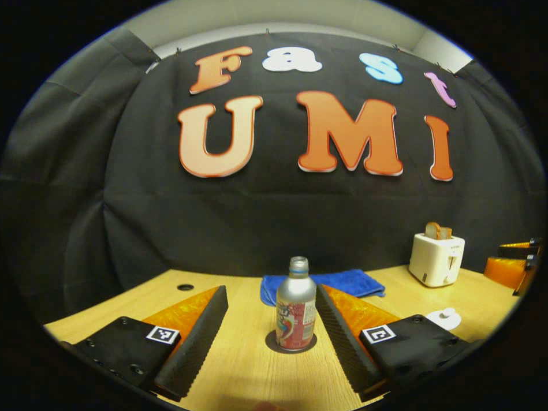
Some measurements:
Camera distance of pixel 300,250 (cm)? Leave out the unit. 59.8
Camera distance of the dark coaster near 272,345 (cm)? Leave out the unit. 27.5
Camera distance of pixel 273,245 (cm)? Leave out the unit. 59.5
